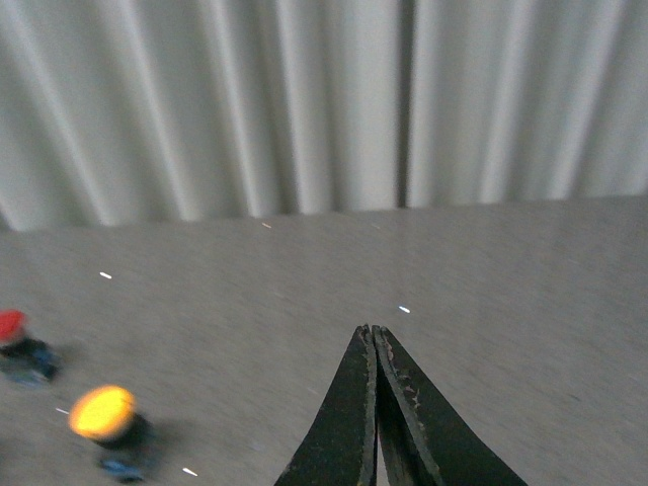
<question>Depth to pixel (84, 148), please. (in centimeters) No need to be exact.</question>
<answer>63 cm</answer>
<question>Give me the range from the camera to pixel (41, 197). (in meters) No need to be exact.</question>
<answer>0.69 m</answer>
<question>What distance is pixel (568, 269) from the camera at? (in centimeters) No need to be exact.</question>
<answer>52 cm</answer>
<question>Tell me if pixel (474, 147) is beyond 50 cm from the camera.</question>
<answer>yes</answer>
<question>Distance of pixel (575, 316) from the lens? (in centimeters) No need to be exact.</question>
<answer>45 cm</answer>
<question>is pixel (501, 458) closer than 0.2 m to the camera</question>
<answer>no</answer>
